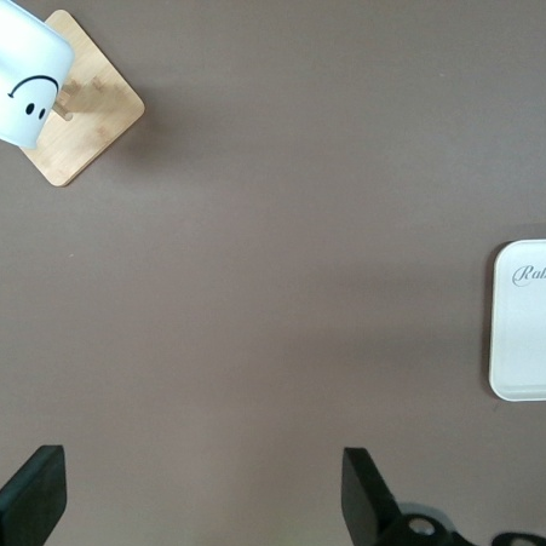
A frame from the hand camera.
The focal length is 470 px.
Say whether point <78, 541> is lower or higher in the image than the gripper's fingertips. lower
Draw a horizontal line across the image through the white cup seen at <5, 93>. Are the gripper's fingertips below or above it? below
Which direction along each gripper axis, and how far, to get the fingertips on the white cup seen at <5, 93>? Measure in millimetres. 156 millimeters to the left, then 193 millimeters up, then 192 millimeters forward
